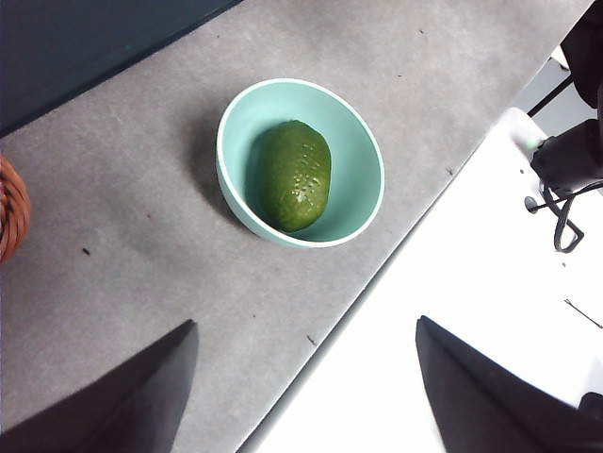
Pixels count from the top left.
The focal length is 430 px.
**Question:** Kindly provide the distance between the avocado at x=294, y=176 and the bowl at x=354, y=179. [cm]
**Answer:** 5.7 cm.

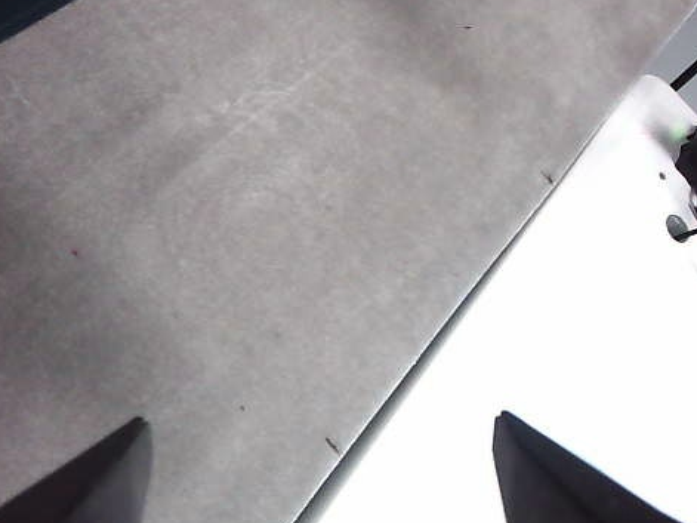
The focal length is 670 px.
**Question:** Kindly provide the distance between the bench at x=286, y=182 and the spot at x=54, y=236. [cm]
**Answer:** 11.1 cm.

